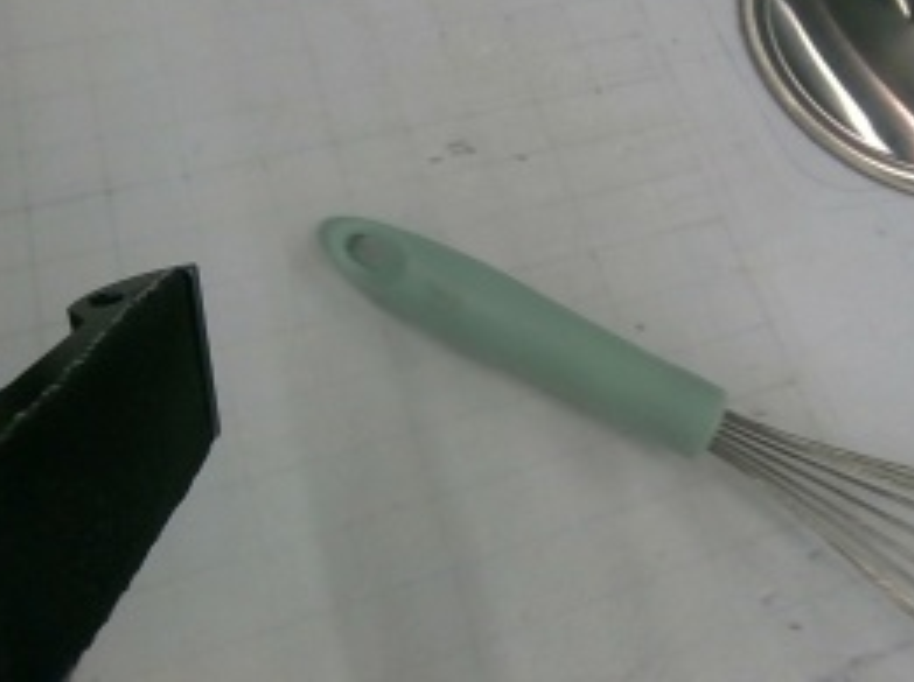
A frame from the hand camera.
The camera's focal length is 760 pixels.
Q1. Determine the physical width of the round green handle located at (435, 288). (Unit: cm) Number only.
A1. 2.2

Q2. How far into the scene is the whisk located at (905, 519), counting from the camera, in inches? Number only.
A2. 9.0

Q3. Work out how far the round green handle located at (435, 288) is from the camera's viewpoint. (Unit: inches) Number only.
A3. 8.6

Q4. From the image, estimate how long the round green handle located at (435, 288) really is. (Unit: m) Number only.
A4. 0.128

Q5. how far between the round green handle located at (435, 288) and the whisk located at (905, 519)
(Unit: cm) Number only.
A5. 15.7

